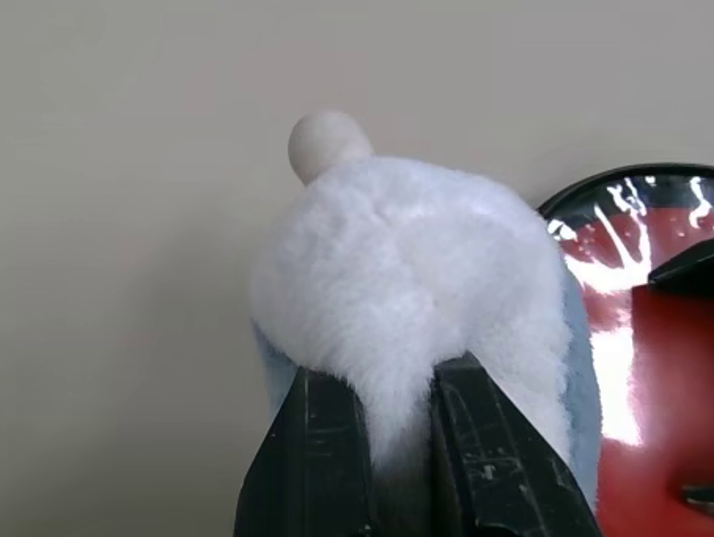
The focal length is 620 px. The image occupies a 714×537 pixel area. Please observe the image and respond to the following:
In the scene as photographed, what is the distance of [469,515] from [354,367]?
24 millimetres

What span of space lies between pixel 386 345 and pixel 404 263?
0.014 m

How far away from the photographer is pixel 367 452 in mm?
67

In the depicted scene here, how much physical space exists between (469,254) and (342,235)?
0.063ft

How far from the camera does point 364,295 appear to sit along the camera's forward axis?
0.082m

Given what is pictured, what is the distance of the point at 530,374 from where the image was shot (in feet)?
0.306

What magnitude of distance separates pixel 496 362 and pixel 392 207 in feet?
0.090

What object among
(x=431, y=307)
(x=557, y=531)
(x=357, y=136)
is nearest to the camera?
(x=557, y=531)

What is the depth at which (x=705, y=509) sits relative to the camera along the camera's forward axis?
0.557 feet

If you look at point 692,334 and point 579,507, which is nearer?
point 579,507

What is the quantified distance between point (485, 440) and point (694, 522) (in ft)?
0.449

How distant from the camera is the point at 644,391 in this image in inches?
7.48

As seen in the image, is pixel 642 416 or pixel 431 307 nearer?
pixel 431 307

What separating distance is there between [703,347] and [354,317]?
163 millimetres

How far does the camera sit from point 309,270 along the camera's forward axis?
8.7 cm

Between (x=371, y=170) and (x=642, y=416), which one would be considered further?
(x=642, y=416)

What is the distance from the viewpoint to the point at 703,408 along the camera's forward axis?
0.190m

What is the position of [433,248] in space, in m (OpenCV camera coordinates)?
(0.011, -0.003, 0.091)

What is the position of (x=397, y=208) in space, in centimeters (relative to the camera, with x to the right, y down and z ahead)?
(0.6, -0.9, 9.3)

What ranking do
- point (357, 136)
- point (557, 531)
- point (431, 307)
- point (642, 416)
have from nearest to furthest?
point (557, 531) < point (431, 307) < point (357, 136) < point (642, 416)

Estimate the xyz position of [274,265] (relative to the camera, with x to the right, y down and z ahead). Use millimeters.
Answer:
(-12, 0, 92)

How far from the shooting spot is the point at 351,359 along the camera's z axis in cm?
7.8

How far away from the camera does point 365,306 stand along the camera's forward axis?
0.081 metres
